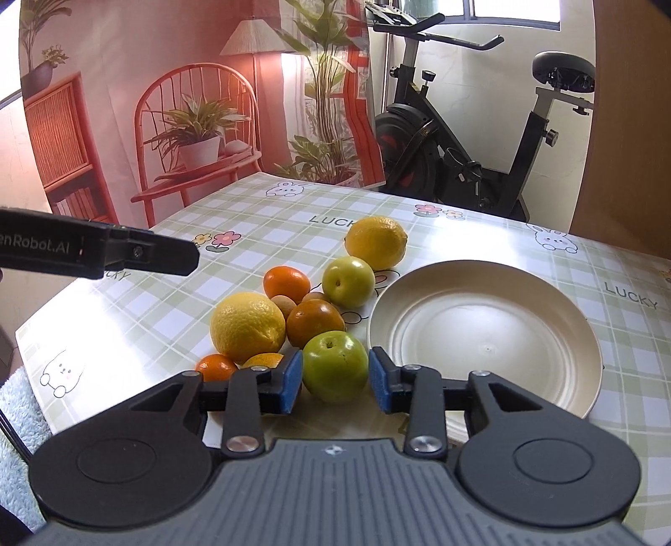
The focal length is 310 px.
### please estimate depth for the point at [284, 296]
Report lengths in m.
0.259

### From the camera, how far is the point at [328, 515] in m?
0.038

### How far off is the point at [464, 176] from the point at [326, 69] in m?
0.622

### How much greater is the camera distance to the point at [326, 69] than to the point at [142, 149] in m?
0.238

### Check which of the point at [223, 347] and the point at [464, 176] is farther from the camera.
point at [464, 176]

